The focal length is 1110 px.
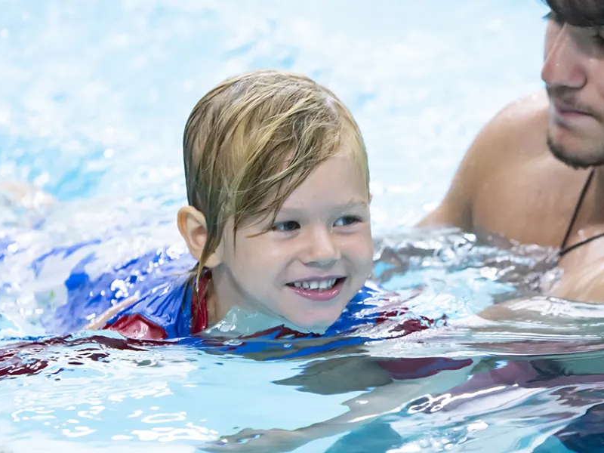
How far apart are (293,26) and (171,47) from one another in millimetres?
743

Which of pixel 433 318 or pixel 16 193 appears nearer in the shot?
pixel 433 318

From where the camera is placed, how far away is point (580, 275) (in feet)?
9.61

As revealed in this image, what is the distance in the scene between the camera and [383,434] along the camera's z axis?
226cm

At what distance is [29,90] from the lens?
5.60m

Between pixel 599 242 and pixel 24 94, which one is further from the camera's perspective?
pixel 24 94

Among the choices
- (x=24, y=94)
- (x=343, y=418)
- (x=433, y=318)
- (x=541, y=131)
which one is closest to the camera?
(x=343, y=418)

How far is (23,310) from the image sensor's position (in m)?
3.22

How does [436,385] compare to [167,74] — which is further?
[167,74]

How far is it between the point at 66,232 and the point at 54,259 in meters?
0.37

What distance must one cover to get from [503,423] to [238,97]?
2.88 feet

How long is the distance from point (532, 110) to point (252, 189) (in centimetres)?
153

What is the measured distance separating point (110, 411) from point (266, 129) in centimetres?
67

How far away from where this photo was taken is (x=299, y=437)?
2.26 meters

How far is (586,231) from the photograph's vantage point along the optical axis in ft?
10.3

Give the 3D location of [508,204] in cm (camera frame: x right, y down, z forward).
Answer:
(64, -7, 337)

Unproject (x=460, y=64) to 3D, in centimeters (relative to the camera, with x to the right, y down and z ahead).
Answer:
(87, -89, 605)

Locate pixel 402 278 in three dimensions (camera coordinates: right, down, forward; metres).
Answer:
(0.31, 0.16, 3.39)

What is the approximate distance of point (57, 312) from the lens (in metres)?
3.15

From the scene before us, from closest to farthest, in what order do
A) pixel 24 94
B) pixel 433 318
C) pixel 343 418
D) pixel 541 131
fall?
1. pixel 343 418
2. pixel 433 318
3. pixel 541 131
4. pixel 24 94

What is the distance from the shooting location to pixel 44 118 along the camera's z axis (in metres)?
5.31

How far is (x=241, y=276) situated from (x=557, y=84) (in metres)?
1.08

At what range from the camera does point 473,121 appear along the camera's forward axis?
17.8 feet
